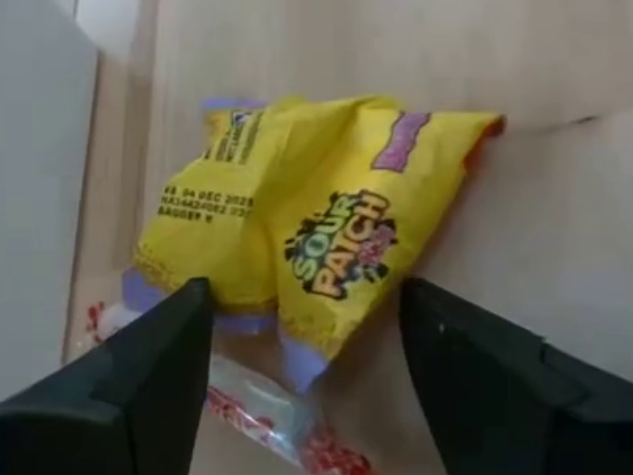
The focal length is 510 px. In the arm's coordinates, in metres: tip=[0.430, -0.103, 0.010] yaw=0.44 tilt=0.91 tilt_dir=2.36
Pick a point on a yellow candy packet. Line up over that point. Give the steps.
Yellow candy packet: at (303, 223)
Going straight down, the gripper lands at: (308, 299)
Offset right in the picture: about 0.004 m
Offset up in the picture: about 0.013 m
Picture right, in the arm's axes = (cos(yaw), sin(yaw)) = (cos(0.44), sin(0.44)) = (0.905, 0.426)
Picture up, in the arm's axes = (-sin(yaw), cos(yaw)) = (-0.426, 0.905)
Move = offset right * picture right + offset up * picture up = 0.004 * (0.905, 0.426) + 0.013 * (-0.426, 0.905) = (-0.002, 0.013) m
Target = tip + move = (0.430, -0.103) + (-0.002, 0.013) = (0.428, -0.090) m
Length of the move = sqrt((-0.002)^2 + 0.013^2) = 0.013 m
Lined up before moving (within 0.02 m)? 0.013 < 0.02, so yes
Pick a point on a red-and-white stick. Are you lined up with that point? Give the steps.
Red-and-white stick: at (273, 414)
Going straight down, the gripper lands at: (308, 299)
Offset right in the picture: about -0.010 m
Offset up in the picture: about -0.023 m
Picture right, in the arm's axes = (cos(yaw), sin(yaw)) = (cos(0.44), sin(0.44)) = (0.905, 0.426)
Picture up, in the arm's axes = (-sin(yaw), cos(yaw)) = (-0.426, 0.905)
Move = offset right * picture right + offset up * picture up = -0.010 * (0.905, 0.426) + (-0.023) * (-0.426, 0.905) = (0.001, -0.025) m
Target = tip + move = (0.430, -0.103) + (0.001, -0.025) = (0.431, -0.128) m
Length of the move = sqrt(0.001^2 + (-0.025)^2) = 0.025 m
Lined up (within 0.02 m)? 0.025 >= 0.02, so no
